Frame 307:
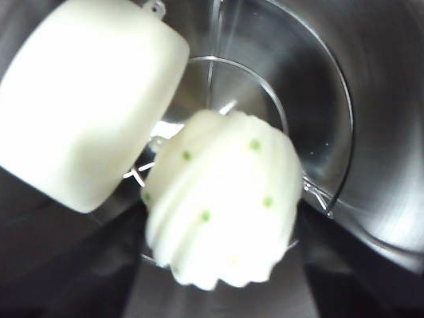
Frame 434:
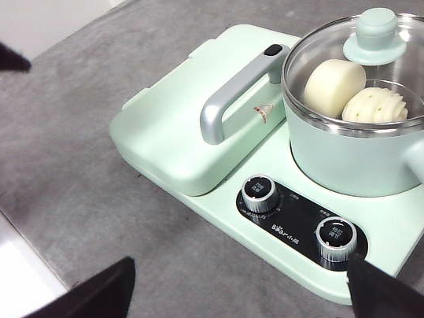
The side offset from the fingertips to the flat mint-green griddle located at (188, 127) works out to 58 millimeters to the left.
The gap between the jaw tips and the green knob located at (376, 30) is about 230 millimeters.
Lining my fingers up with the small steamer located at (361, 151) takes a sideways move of 95 millimeters to the right.
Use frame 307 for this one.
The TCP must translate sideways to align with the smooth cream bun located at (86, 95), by 34 millimeters to the left.
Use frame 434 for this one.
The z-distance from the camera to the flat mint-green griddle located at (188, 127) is 387 millimeters.
